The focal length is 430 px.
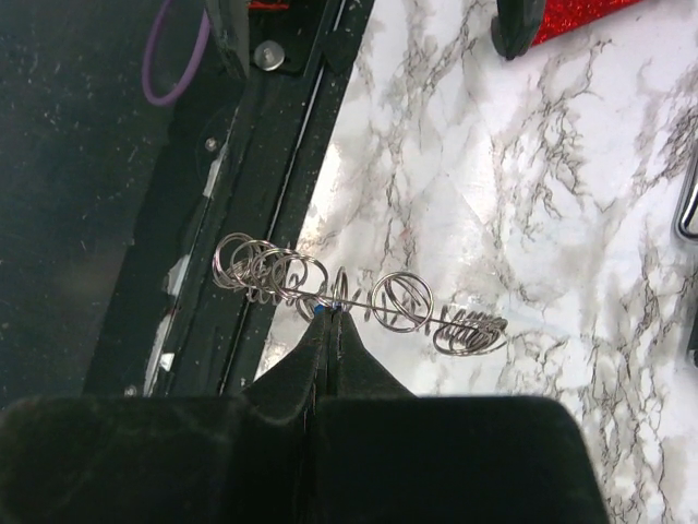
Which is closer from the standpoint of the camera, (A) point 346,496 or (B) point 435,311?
(A) point 346,496

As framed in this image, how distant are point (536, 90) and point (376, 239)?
19.9 centimetres

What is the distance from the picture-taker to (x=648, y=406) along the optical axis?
34.8cm

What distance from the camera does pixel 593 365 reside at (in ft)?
1.165

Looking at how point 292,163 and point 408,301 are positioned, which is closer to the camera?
point 408,301

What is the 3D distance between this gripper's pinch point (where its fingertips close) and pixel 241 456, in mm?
109

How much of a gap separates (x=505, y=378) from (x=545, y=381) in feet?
0.109

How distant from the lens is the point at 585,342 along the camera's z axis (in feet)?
1.174

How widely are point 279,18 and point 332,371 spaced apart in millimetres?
418

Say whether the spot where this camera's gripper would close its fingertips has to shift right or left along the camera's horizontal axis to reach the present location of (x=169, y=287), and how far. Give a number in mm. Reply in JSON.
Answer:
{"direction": "left", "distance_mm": 162}

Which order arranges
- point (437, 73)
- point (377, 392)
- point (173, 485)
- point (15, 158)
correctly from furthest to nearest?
point (15, 158) → point (437, 73) → point (377, 392) → point (173, 485)

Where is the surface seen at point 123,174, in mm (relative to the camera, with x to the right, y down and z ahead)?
(-220, -87, 410)

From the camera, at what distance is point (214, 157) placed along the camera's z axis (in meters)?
0.403

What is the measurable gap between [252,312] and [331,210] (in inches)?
4.63

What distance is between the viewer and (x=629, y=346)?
13.94 inches

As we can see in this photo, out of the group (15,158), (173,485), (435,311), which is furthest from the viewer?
(15,158)

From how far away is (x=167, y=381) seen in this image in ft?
1.270

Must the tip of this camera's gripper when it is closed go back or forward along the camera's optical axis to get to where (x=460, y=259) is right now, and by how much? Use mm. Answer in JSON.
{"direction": "forward", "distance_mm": 226}

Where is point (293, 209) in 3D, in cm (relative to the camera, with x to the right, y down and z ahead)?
(-5.3, -5.1, 39.6)

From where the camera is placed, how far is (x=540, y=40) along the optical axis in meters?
0.372

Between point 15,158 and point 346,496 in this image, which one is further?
point 15,158

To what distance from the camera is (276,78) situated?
1.344ft

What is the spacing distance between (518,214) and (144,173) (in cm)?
35.0

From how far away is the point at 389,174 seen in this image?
1.276 ft

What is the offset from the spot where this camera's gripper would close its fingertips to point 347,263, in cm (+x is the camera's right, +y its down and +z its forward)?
(0.2, -2.0, 23.4)

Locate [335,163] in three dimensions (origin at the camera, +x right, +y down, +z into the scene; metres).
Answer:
(-0.015, -0.093, 0.395)

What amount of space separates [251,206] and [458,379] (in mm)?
241
